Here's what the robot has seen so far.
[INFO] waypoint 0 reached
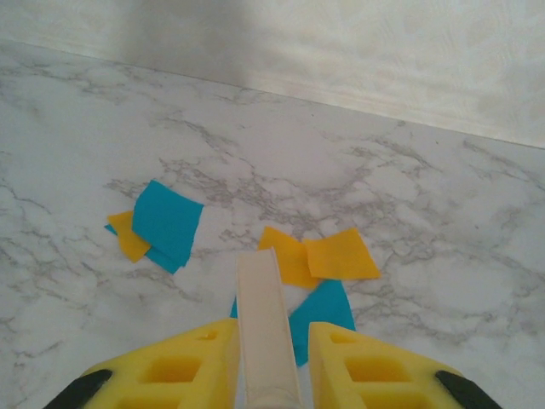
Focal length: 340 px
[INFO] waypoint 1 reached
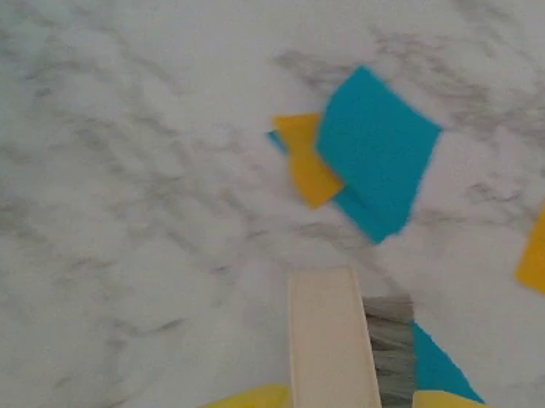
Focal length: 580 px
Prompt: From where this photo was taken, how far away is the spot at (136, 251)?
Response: 258 mm

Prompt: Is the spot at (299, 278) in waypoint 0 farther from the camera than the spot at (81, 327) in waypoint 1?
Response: yes

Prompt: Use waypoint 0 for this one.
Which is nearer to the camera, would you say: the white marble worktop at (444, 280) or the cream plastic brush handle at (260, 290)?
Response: the cream plastic brush handle

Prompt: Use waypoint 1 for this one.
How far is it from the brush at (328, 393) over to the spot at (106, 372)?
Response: 171 mm

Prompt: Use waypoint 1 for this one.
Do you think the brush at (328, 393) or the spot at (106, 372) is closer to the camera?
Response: the brush at (328, 393)

